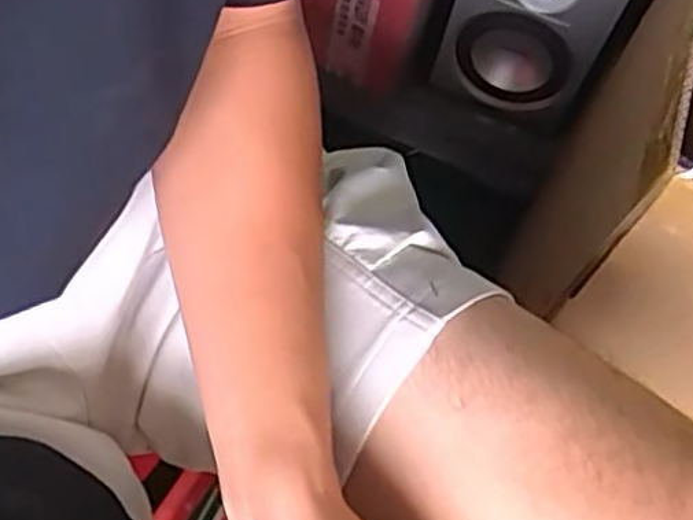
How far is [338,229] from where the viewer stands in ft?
1.420

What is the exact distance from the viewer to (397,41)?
853mm

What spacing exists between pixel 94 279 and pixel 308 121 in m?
0.137

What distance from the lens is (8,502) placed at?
1.139 ft

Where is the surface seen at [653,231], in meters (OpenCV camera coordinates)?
(0.176, -0.016, 0.501)

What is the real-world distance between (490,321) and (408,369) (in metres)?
0.047

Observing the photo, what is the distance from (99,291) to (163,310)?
0.041 meters

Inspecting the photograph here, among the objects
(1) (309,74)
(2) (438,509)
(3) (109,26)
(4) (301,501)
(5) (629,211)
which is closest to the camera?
(3) (109,26)

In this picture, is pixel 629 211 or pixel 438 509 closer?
pixel 438 509

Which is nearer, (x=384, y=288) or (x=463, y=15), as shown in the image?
(x=384, y=288)

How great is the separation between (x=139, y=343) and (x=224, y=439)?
0.129 metres

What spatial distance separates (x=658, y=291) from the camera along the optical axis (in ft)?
1.807

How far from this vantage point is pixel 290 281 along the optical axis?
1.233ft

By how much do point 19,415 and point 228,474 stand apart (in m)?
0.148

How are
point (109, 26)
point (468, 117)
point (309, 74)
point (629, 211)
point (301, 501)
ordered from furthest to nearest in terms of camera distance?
point (468, 117)
point (629, 211)
point (309, 74)
point (301, 501)
point (109, 26)

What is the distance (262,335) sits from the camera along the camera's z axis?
0.370 metres

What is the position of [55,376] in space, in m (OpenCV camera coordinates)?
(-0.158, 0.063, 0.449)

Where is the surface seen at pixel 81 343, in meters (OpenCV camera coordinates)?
(-0.143, 0.045, 0.448)

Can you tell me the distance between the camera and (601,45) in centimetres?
82.6

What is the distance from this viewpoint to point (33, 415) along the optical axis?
44.2cm

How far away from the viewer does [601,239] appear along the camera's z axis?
0.534 meters

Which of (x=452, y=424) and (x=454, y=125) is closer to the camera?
(x=452, y=424)

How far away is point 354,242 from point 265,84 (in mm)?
90
